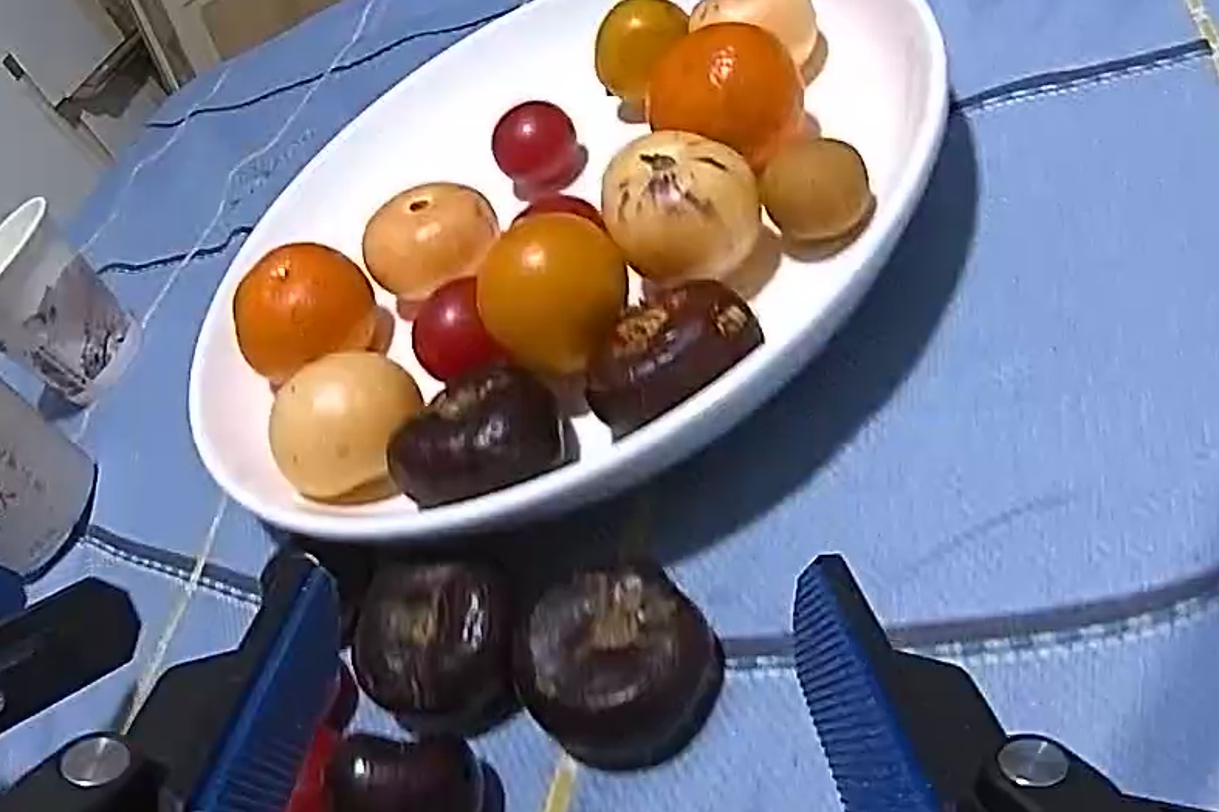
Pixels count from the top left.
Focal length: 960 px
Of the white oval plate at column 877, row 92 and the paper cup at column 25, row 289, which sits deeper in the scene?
The paper cup.
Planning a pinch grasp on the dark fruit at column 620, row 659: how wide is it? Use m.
About 0.038 metres.
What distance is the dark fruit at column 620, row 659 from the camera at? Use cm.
About 17.4 centimetres.
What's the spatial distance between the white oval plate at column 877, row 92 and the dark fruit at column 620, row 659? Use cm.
About 17.4 centimetres.
